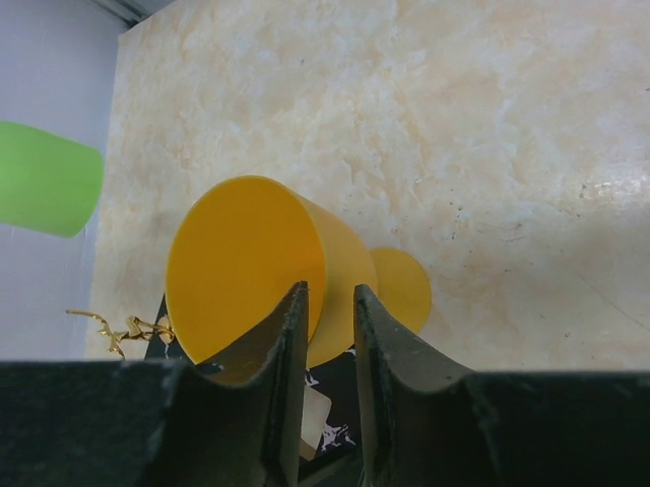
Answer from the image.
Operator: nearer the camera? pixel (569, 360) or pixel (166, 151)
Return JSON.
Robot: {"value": "pixel (569, 360)"}
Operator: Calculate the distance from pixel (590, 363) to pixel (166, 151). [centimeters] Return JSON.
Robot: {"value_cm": 47.1}
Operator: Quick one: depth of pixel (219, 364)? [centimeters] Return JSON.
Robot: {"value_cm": 7.7}
